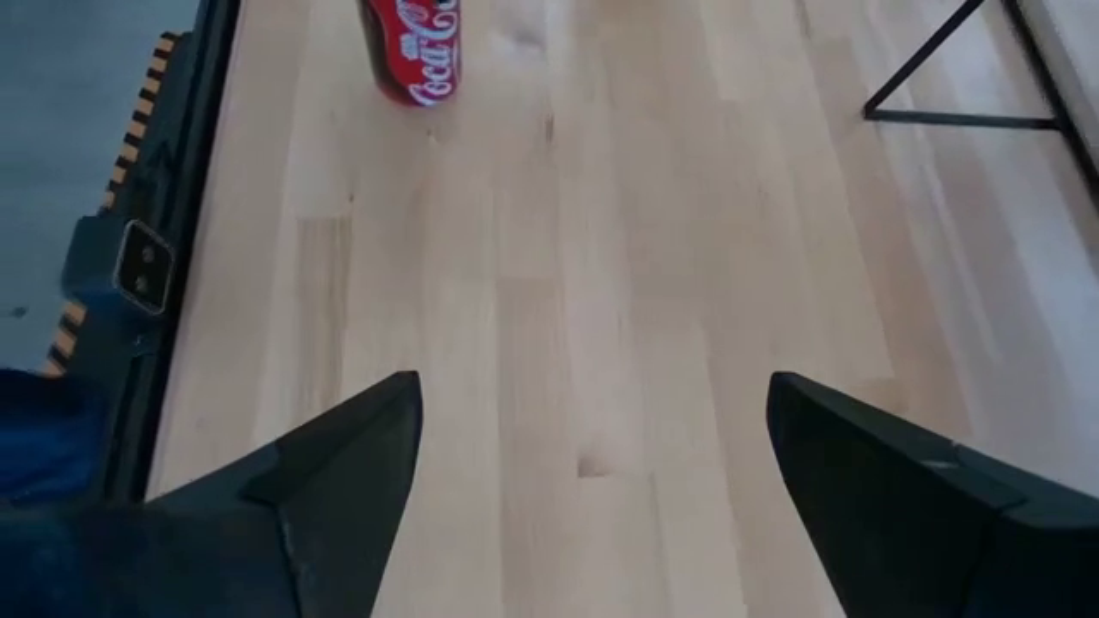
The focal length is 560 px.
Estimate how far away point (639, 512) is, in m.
0.334
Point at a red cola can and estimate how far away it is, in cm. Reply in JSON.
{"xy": [414, 26], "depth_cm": 33.5}
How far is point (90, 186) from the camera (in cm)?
114.7
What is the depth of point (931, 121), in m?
0.488
